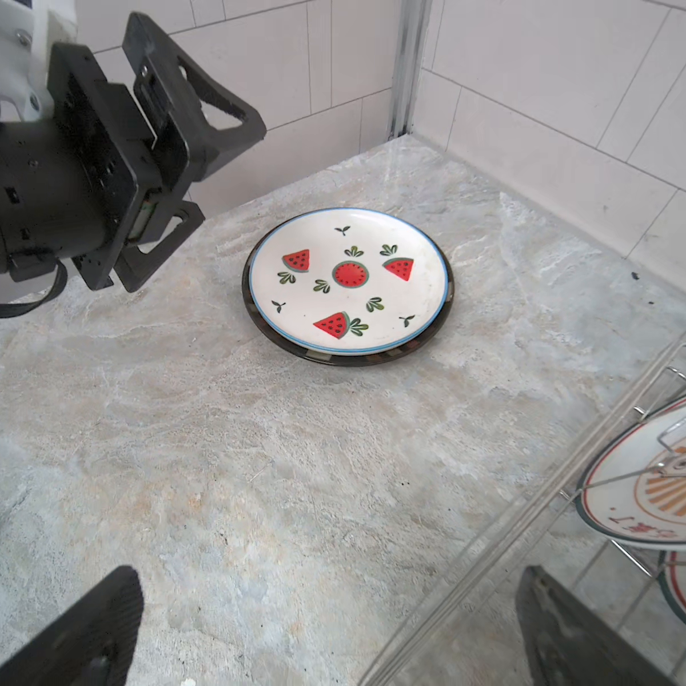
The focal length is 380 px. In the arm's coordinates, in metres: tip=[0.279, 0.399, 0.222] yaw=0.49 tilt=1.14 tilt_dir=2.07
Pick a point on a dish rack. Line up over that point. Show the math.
Dish rack: pixel (458, 641)
Going straight down, the gripper lands at: (320, 657)
Offset right in the image ≈ 0.092 m
Offset up in the image ≈ 0.007 m
Image right, in the arm's axes = (cos(yaw), sin(yaw)) = (cos(0.49), sin(0.49)) = (0.882, 0.471)
Image up, in the arm's axes = (-sin(yaw), cos(yaw)) = (-0.471, 0.882)
Move = offset right · image right + offset up · image up = 0.092 · (0.882, 0.471) + 0.007 · (-0.471, 0.882) = (0.078, 0.050) m
Target = tip + move = (0.279, 0.399) + (0.078, 0.050) = (0.357, 0.449) m
Distance to move = √(0.078² + 0.050²) = 0.093 m
Already lined up (within 0.02 m)? 0.093 ≥ 0.02, so no
